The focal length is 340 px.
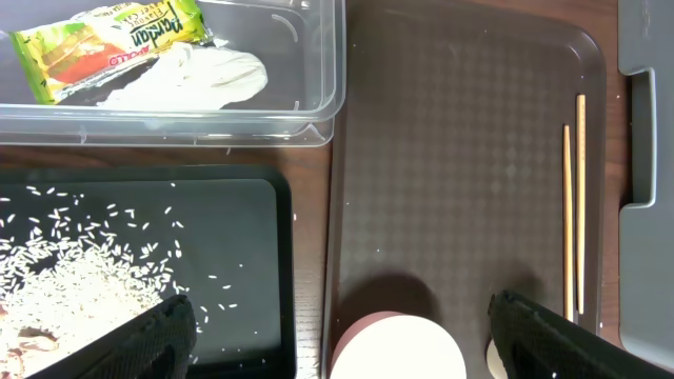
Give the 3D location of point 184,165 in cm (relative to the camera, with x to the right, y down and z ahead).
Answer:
(-13.1, -2.1, 28.8)

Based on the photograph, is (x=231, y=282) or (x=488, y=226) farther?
(x=488, y=226)

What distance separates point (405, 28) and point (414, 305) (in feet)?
0.89

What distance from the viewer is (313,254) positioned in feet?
1.02

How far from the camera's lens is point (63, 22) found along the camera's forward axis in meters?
0.25

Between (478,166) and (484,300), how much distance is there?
137mm

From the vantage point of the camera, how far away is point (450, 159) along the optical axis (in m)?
0.34

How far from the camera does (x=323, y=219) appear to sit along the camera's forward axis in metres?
0.31

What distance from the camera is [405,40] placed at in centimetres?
33.6

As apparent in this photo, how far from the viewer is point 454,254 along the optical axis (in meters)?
0.34

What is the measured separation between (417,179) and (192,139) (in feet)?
0.68

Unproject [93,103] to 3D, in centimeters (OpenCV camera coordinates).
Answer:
(-19.1, -6.7, 26.2)

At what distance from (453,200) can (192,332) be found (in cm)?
29.2

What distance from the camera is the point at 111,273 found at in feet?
0.90

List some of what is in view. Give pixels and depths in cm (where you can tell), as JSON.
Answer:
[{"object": "white bowl", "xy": [395, 347], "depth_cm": 28.0}, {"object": "snack wrapper", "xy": [111, 47], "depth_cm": 26.1}, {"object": "clear tub", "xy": [328, 63]}]

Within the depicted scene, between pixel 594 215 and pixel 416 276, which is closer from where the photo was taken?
pixel 416 276

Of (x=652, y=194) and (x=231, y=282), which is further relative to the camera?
(x=652, y=194)

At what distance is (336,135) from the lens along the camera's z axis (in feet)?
1.04
